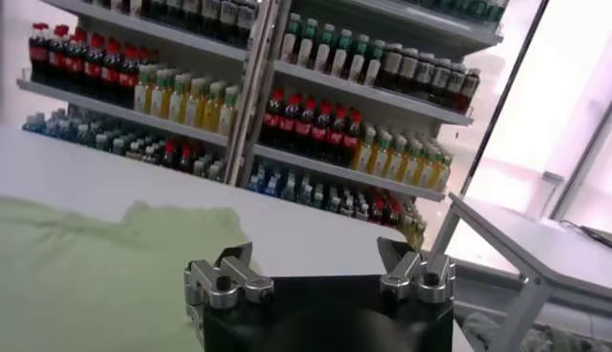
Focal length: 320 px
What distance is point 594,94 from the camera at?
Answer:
Point 594,94 sits about 1.84m away.
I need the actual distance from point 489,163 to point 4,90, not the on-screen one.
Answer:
It's about 3.02m.
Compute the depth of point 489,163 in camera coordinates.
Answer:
Roughly 1.96m from the viewpoint.
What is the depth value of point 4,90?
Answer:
Roughly 1.93m from the viewpoint.
